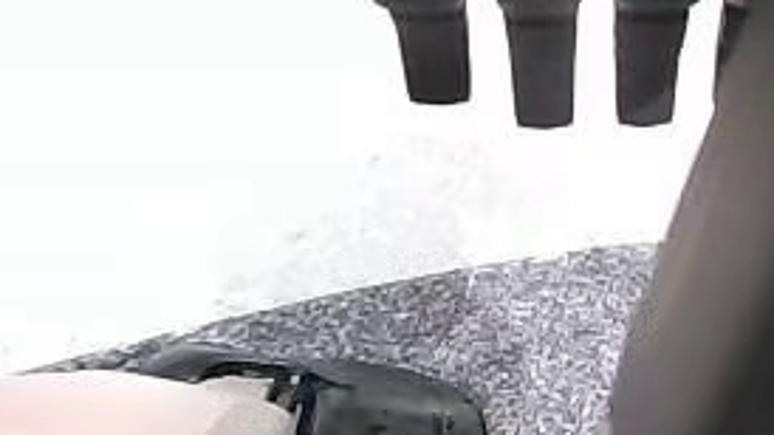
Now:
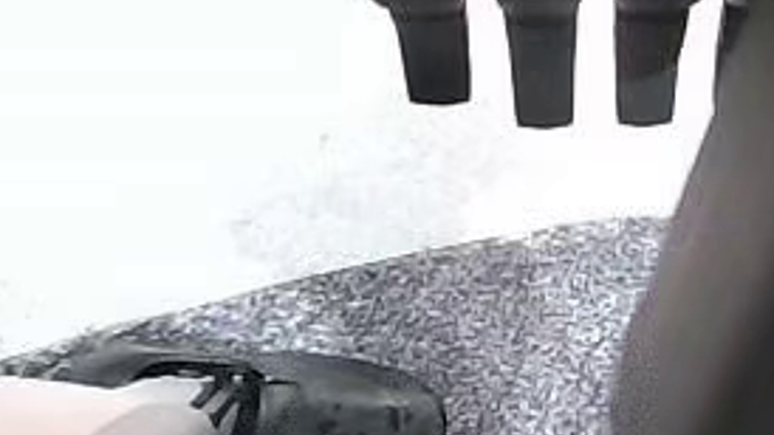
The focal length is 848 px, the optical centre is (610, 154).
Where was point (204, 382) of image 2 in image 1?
[267, 383]
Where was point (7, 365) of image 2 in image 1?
[78, 362]
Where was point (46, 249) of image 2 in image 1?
[117, 257]
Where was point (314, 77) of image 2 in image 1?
[368, 102]
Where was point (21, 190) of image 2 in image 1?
[96, 201]
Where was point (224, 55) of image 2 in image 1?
[286, 79]
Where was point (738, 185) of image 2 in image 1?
on the gripper
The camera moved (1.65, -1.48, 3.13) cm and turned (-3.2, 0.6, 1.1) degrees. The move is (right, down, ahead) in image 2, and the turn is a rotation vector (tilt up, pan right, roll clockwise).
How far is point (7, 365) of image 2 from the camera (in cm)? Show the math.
Same point in image 1: (78, 362)
Lens distortion: small
Corrected for the turn = (78, 362) rotated by (3.2, -0.6, -1.1) degrees = (76, 324)
Parallax in x = 76 - 7 = 69 px
Pixels from centre = 76 - 610 = -534 px
Depth = (focal length * move right - pixels from centre * move ahead) / parallax = (848 * 1.65 - (-534) * 3.13) / 69 = (1399.2 - (-1671.42)) / 69 = 3070.62 / 69 = 44.5 cm
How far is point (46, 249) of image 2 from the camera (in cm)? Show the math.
Same point in image 1: (117, 257)
Lens distortion: small
Corrected for the turn = (117, 257) rotated by (3.2, -0.6, -1.1) degrees = (109, 219)
Parallax in x = 109 - 46 = 63 px
Pixels from centre = 109 - 610 = -501 px
Depth = (focal length * move right - pixels from centre * move ahead) / parallax = (848 * 1.65 - (-501) * 3.13) / 63 = (1399.2 - (-1568.13)) / 63 = 2967.33 / 63 = 47.1 cm
